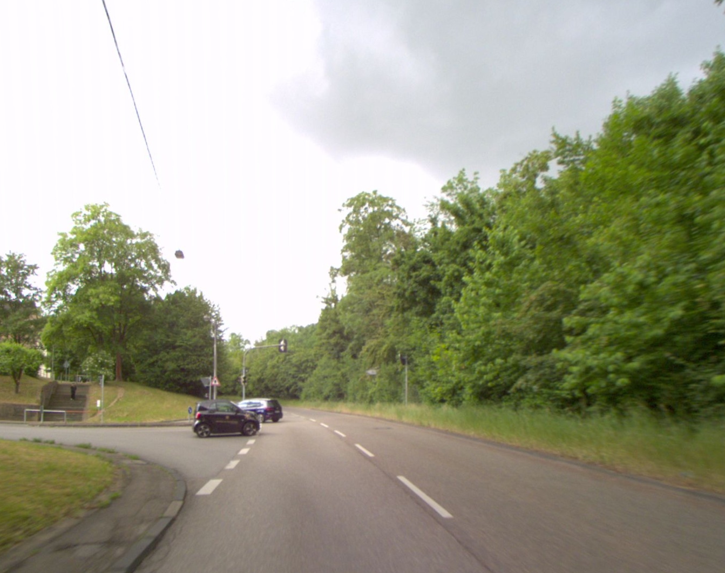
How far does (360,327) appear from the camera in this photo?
124ft

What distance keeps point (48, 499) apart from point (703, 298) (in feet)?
35.5

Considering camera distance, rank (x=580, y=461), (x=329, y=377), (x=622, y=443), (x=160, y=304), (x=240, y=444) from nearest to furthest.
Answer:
(x=622, y=443)
(x=580, y=461)
(x=240, y=444)
(x=329, y=377)
(x=160, y=304)

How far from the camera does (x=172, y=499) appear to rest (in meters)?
7.13

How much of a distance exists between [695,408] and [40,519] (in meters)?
10.2

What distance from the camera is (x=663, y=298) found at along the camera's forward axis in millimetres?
9345

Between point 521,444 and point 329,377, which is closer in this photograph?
point 521,444

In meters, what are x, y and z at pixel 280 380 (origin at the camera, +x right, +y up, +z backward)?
(-12.56, -14.03, -72.40)

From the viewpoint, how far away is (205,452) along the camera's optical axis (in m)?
14.3

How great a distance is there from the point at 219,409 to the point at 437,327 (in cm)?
1191

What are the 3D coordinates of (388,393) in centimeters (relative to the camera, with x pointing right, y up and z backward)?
(151, -668, -3037)

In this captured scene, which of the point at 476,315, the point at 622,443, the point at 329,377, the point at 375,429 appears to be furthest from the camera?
the point at 329,377

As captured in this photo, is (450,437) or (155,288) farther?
(155,288)

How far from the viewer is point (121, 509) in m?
6.24

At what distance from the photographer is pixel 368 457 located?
12.1 metres

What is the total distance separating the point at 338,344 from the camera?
4794cm

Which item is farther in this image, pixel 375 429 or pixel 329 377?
pixel 329 377

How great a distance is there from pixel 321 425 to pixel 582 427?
17.1m

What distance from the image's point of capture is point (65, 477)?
296 inches

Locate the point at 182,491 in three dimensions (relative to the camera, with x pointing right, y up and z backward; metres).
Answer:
(-3.19, -3.54, -7.83)

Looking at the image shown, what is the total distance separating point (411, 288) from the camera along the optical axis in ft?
90.9

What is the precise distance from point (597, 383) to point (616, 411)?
1.58 metres

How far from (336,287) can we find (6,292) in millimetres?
44010
